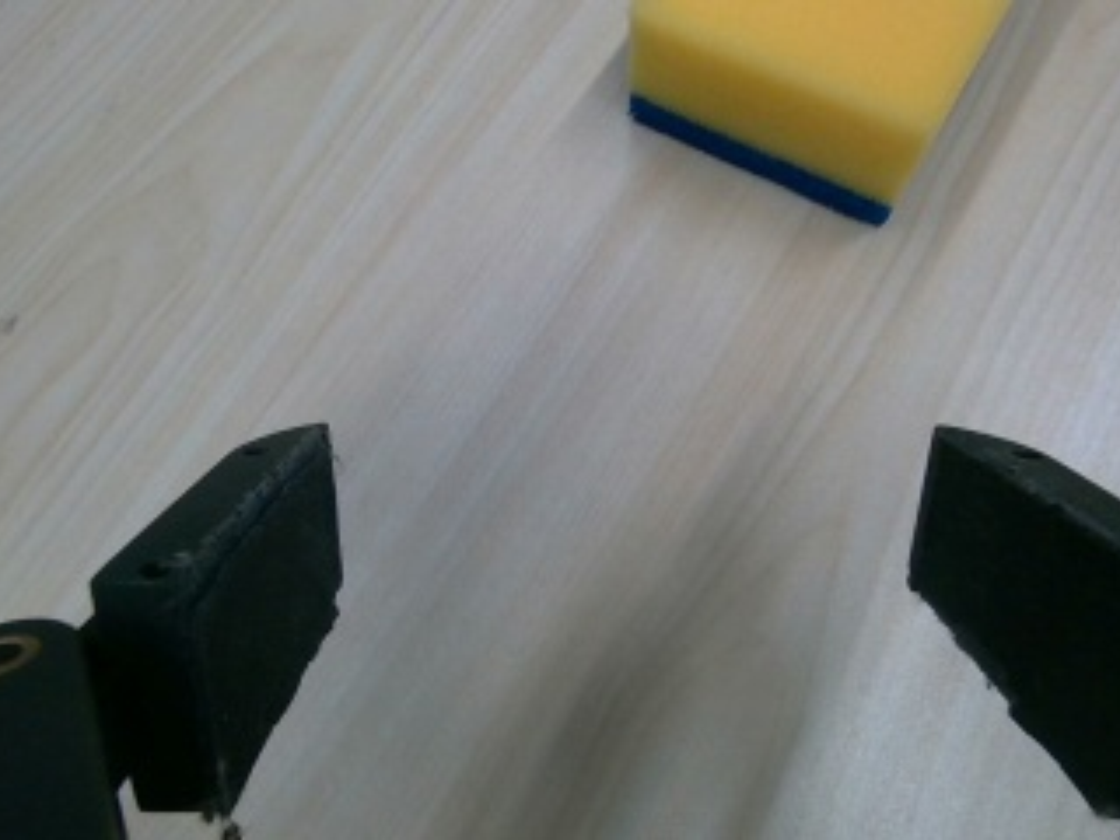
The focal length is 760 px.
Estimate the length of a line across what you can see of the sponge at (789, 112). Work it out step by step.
Actual span ≈ 7.2 cm
Edge pixels: (635, 112), (946, 112)
Span in pixels = 946 − 635 = 311 px
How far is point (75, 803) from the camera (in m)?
0.05
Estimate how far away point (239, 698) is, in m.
0.07
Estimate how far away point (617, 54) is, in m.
0.20
